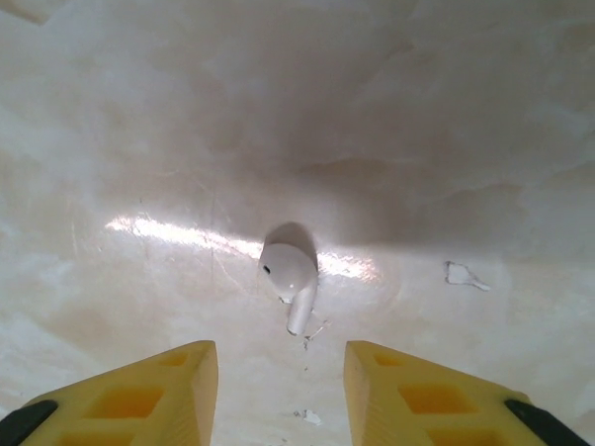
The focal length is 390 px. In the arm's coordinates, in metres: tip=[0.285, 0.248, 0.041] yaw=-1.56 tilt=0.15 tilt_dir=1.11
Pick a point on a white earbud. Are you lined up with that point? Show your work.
White earbud: pixel (286, 267)
Where the gripper would land: (293, 291)
Gap right in the image ≈ -0.002 m
Gap up in the image ≈ 0.008 m
Image right, in the arm's axes = (cos(yaw), sin(yaw)) = (cos(-1.56), sin(-1.56)) = (0.011, -1.000)
Image up, in the arm's axes = (-sin(yaw), cos(yaw)) = (1.000, 0.011)
Move = gap right * image right + gap up * image up = -0.002 * (0.011, -1.000) + 0.008 * (1.000, 0.011) = (0.008, 0.002) m
New position = tip + move = (0.285, 0.248) + (0.008, 0.002) = (0.293, 0.250) m
Length of the move = sqrt(0.008^2 + 0.002^2) = 0.008 m
Lined up (within 0.02 m)? 0.008 < 0.02, so yes
